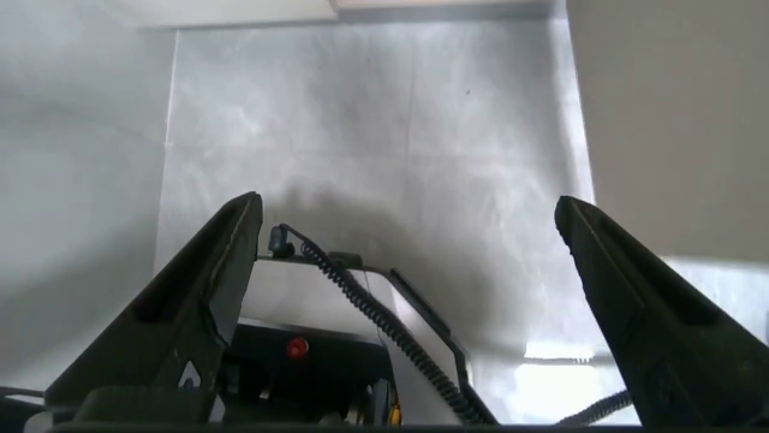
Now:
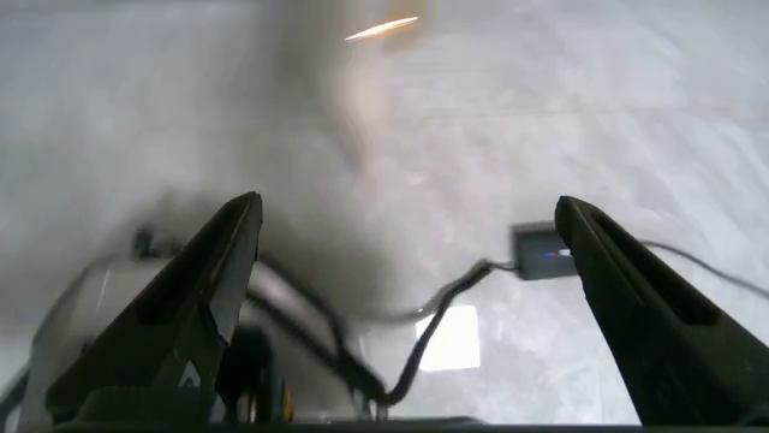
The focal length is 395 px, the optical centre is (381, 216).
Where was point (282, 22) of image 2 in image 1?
[501, 48]
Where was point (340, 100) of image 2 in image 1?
[558, 137]
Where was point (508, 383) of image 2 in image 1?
out of view
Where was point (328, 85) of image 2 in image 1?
[546, 120]
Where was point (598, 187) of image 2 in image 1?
out of view
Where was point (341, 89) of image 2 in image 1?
[561, 125]
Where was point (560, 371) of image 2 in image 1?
out of view
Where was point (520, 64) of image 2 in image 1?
out of view
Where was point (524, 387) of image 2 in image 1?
out of view
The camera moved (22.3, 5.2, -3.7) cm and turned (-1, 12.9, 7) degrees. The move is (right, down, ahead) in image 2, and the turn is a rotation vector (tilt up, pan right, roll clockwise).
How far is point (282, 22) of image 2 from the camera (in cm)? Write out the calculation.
In image 1: (501, 48)
Lens distortion: small
Without the rotation = (501, 48) rotated by (1, -12.9, -7) degrees = (389, 38)
Disparity in x = 389 - 282 = 107 px
Pixels from centre = 389 - 381 = 8 px
Depth = (focal length * move right - pixels from centre * move ahead) / disparity = (395 * 22.3 - 8 * (-3.7)) / 107 = (8808.5 - (-29.6)) / 107 = 8838.1 / 107 = 82.6 cm
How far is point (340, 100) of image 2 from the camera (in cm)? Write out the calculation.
In image 1: (558, 137)
Lens distortion: small
Without the rotation = (558, 137) rotated by (1, -12.9, -7) degrees = (450, 121)
Disparity in x = 450 - 340 = 110 px
Pixels from centre = 450 - 381 = 69 px
Depth = (focal length * move right - pixels from centre * move ahead) / disparity = (395 * 22.3 - 69 * (-3.7)) / 110 = (8808.5 - (-255.3)) / 110 = 9063.8 / 110 = 82.4 cm
